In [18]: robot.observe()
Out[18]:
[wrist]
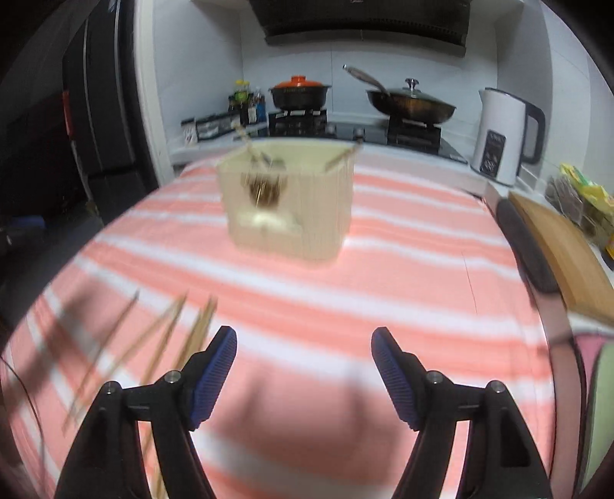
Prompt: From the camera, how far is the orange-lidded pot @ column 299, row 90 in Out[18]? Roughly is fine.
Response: Approximately 66 cm.

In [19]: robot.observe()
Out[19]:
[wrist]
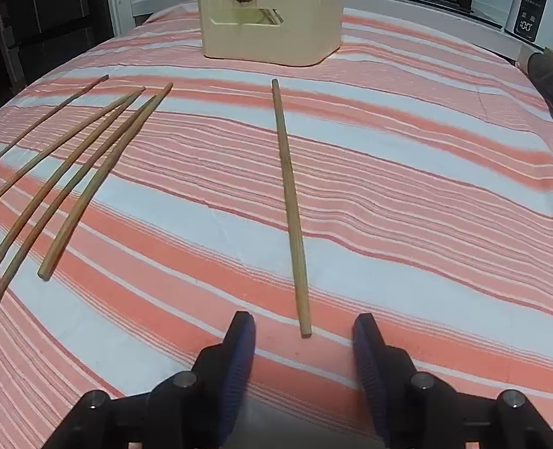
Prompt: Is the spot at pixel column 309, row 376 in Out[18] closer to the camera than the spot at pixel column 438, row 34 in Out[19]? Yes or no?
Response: Yes.

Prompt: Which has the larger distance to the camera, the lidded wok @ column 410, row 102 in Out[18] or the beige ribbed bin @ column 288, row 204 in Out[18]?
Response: The lidded wok.

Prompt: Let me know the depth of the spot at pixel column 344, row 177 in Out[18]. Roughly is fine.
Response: Approximately 25 cm.

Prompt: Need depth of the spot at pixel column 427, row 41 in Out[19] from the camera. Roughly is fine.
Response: Approximately 44 cm.

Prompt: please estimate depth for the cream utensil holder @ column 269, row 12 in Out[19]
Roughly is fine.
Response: Approximately 28 cm.

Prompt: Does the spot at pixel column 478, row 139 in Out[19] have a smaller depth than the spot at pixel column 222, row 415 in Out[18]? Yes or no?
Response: No.

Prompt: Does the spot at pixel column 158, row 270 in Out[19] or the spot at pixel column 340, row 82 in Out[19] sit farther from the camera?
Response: The spot at pixel column 340, row 82 in Out[19].

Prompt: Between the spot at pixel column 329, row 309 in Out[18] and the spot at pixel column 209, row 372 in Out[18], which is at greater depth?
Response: The spot at pixel column 329, row 309 in Out[18].

